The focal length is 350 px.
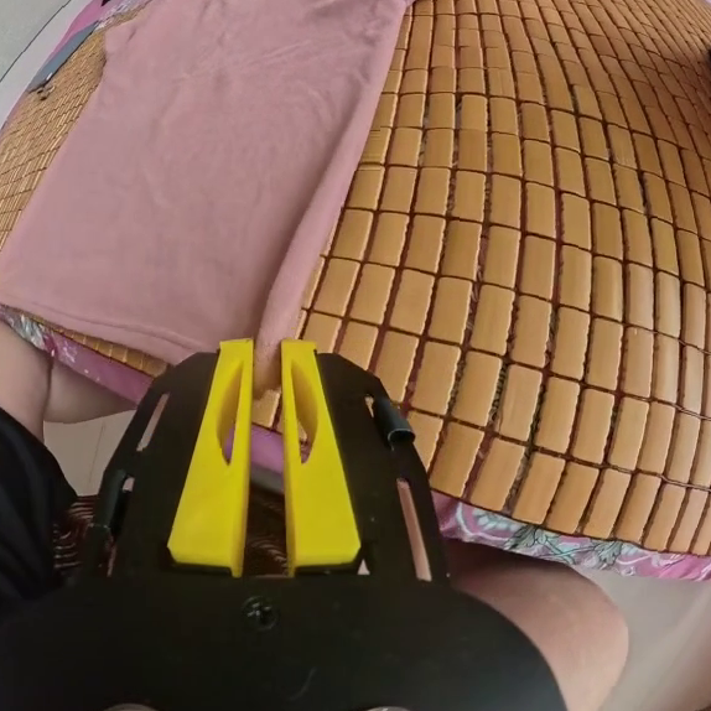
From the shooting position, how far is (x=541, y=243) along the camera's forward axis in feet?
0.69

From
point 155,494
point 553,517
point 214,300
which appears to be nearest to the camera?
point 155,494

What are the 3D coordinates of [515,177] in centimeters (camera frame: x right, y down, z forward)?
(12.1, -12.1, 22.4)

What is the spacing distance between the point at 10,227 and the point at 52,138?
0.678 ft

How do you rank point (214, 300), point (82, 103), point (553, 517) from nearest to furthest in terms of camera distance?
point (553, 517) → point (214, 300) → point (82, 103)

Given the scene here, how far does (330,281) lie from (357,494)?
7.08 inches

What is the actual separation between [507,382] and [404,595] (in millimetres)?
171

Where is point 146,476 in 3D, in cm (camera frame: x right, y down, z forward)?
(-4.4, 2.7, 6.4)

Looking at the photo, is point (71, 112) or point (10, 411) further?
point (71, 112)

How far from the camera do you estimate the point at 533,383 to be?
0.20m

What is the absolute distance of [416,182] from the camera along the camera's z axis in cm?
23.8

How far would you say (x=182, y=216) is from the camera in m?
0.26

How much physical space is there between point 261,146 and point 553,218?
23.0 cm

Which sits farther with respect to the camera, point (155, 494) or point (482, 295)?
point (482, 295)

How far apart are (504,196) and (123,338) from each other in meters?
0.31

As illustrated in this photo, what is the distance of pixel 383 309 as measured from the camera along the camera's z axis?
22.3cm

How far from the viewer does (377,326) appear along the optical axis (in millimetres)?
222

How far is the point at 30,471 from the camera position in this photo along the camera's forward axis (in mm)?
264

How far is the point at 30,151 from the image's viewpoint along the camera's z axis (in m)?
0.44

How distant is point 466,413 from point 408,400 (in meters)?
0.04

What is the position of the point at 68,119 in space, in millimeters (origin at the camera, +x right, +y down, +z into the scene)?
(-516, -463, 416)

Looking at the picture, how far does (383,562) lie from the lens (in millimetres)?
61

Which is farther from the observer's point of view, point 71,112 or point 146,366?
point 71,112
